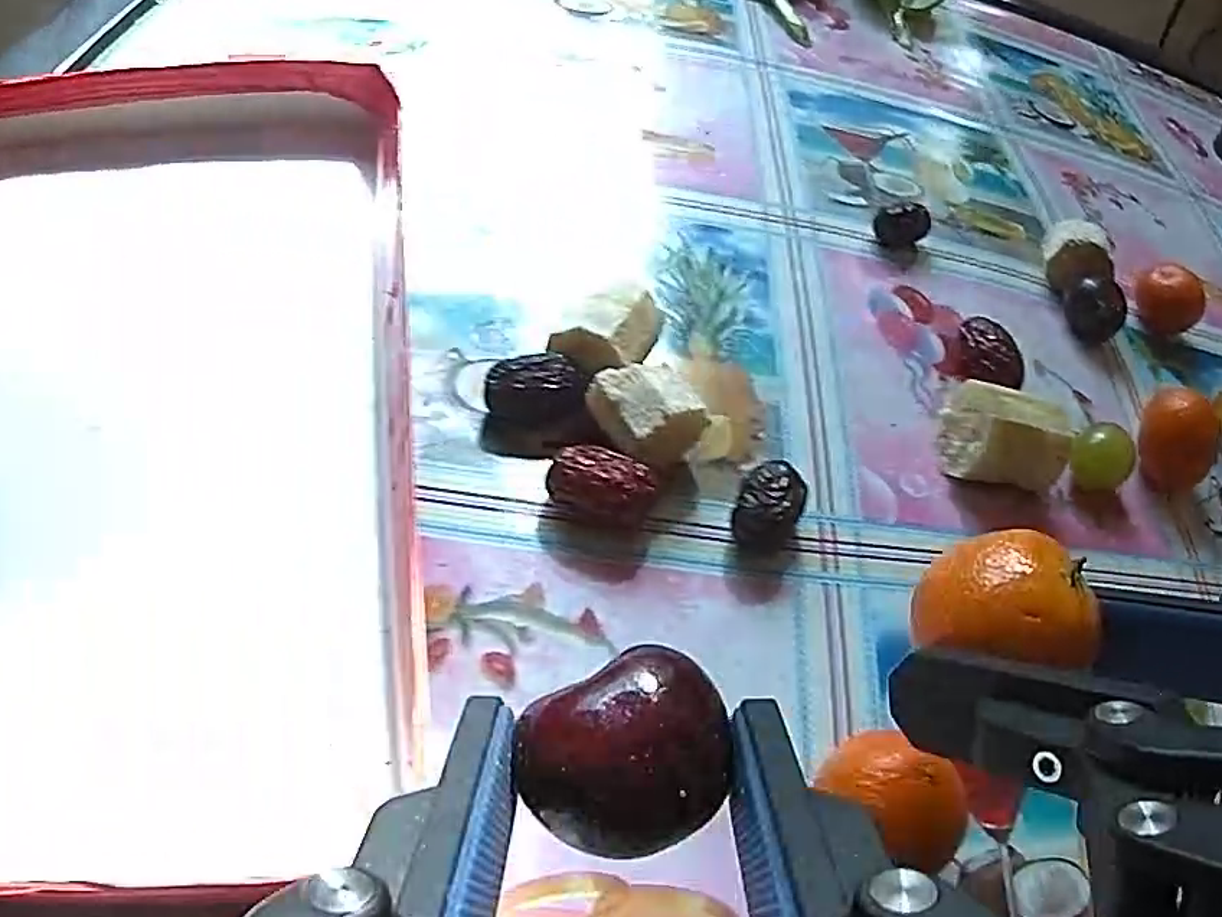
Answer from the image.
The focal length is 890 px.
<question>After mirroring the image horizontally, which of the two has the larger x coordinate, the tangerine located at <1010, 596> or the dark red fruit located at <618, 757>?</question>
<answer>the dark red fruit</answer>
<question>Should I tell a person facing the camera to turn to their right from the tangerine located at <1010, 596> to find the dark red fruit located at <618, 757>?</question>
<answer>yes</answer>
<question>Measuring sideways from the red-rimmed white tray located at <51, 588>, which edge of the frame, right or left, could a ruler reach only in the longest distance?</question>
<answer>right</answer>
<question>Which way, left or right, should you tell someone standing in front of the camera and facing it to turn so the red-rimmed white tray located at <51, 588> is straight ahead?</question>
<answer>right</answer>
